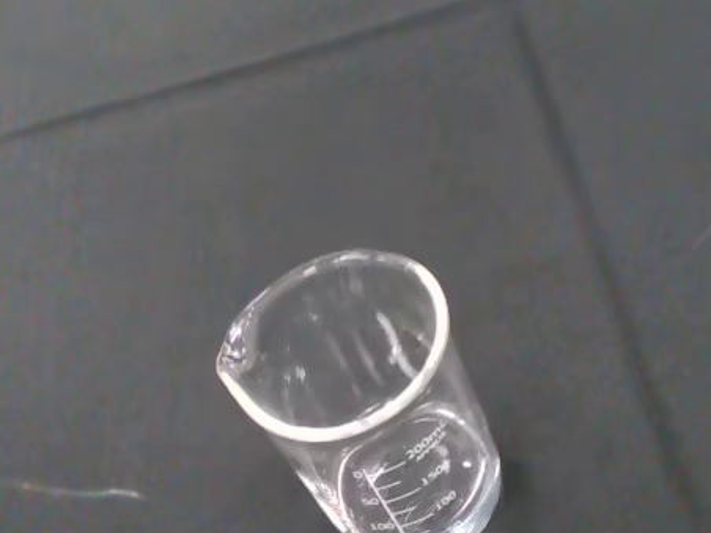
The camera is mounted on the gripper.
The spot at pixel x=670, y=349 has a depth from the camera of 0.360 m.
The 3D distance between the spot at pixel x=301, y=233 and the spot at pixel x=670, y=349 comes to 0.182 m.
Between the spot at pixel x=587, y=231 and the spot at pixel x=291, y=395, the distance is 0.166 m.
The range from the camera to the spot at pixel x=291, y=395 is 0.308 m.
Of the spot at pixel x=697, y=518 and the spot at pixel x=301, y=233, the lower depth value goes to the spot at pixel x=697, y=518.
